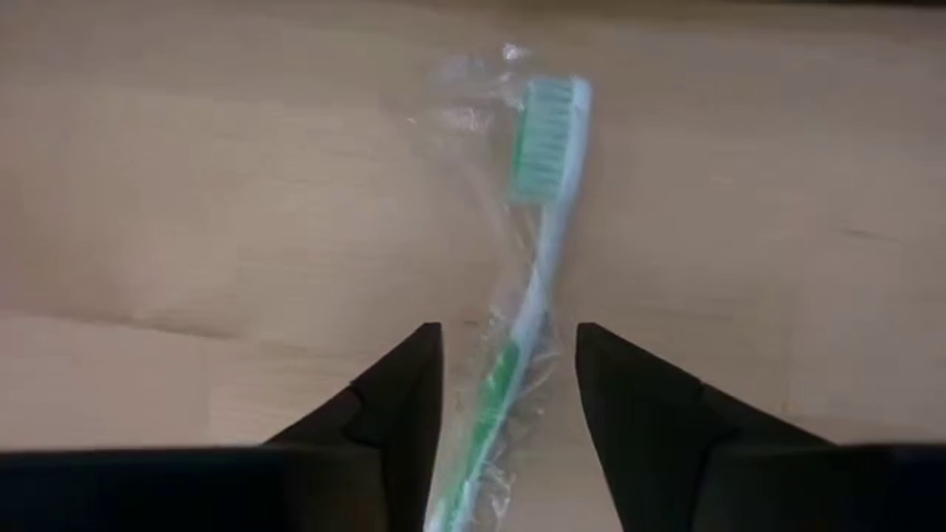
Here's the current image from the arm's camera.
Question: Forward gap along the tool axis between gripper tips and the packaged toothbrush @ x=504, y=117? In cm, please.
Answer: 3 centimeters

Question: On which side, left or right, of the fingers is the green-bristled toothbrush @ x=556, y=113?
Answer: right

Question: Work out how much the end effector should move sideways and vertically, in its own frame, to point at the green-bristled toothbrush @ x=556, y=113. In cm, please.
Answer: right by 1 centimeter; up by 5 centimeters

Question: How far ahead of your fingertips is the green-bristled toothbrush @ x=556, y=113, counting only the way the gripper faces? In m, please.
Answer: 0.03 meters

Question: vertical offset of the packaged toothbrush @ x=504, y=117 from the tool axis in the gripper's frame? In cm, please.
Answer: up by 5 centimeters

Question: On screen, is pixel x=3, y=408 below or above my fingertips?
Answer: below

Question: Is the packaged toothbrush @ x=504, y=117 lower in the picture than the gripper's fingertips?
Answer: no

